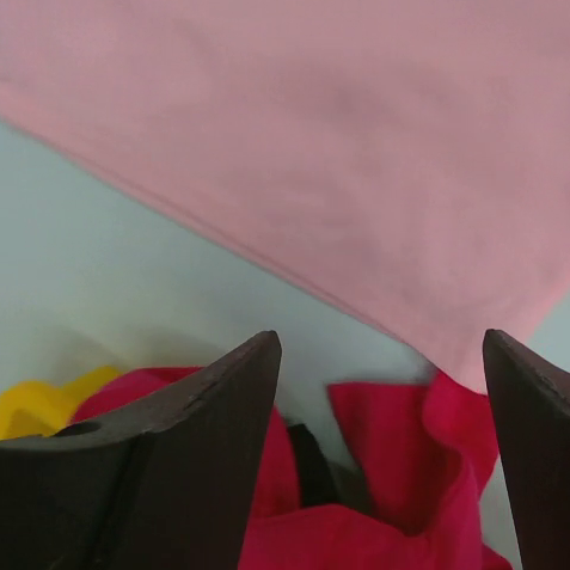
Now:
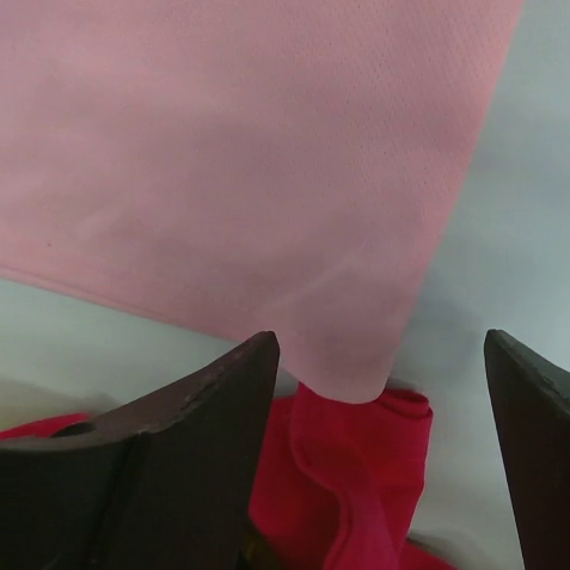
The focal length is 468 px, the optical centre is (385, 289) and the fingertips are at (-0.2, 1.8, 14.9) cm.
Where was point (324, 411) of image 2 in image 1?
[455, 394]
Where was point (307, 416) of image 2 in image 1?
[443, 396]
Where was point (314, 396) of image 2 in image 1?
[452, 382]
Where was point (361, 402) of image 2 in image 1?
[479, 392]
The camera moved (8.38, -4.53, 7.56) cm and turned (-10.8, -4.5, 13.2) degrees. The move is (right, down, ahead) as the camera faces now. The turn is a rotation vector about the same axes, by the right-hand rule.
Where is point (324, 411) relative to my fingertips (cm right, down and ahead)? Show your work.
Match in image 1: (455, 394)
Lens distortion: small
Without the rotation = (455, 394) rotated by (10.8, 4.5, -13.2) degrees = (503, 283)
Shift in x = 503 - 324 = 179 px
Pixels from centre = 503 - 385 = 118 px
Depth = (focal length × move right - pixels from centre × move ahead) / shift = (468 × 8.38 - 118 × 7.56) / 179 = (3921.84 - 892.08) / 179 = 3029.76 / 179 = 16.9 cm
Right of the camera = (x - centre x) × depth / focal length = (324 - 385) × 16.9 / 468 = -2.2 cm
Down from the camera = (y - centre y) × depth / focal length = (411 - 289) × 16.9 / 468 = 4.4 cm
From the fingertips = (right, down, depth) - fingertips = (-2.2, 4.4, 16.9) - (-0.2, 1.8, 14.9) = (-2.0, 2.6, 2.0) cm
Would closing now pinch that exact spot? no
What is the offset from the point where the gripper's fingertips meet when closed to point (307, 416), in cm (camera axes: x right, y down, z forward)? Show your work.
Match in image 1: (443, 396)
Lens distortion: small
Without the rotation = (443, 396) rotated by (10.8, 4.5, -13.2) degrees = (492, 288)
Shift in x = 492 - 307 = 185 px
Pixels from centre = 492 - 385 = 107 px
Depth = (focal length × move right - pixels from centre × move ahead) / shift = (468 × 8.38 - 107 × 7.56) / 185 = (3921.84 - 808.92) / 185 = 3112.92 / 185 = 16.8 cm
Right of the camera = (x - centre x) × depth / focal length = (307 - 385) × 16.8 / 468 = -2.8 cm
Down from the camera = (y - centre y) × depth / focal length = (416 - 289) × 16.8 / 468 = 4.6 cm
From the fingertips = (right, down, depth) - fingertips = (-2.8, 4.6, 16.8) - (-0.2, 1.8, 14.9) = (-2.6, 2.8, 1.9) cm
Would closing now pinch that exact spot? no
